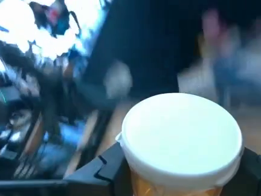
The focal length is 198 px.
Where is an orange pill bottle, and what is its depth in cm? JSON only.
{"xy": [181, 152], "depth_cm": 6.9}
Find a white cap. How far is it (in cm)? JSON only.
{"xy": [181, 136], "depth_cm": 7.4}
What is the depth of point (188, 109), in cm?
8.5
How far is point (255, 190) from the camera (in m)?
0.063
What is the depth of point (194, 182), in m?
0.063
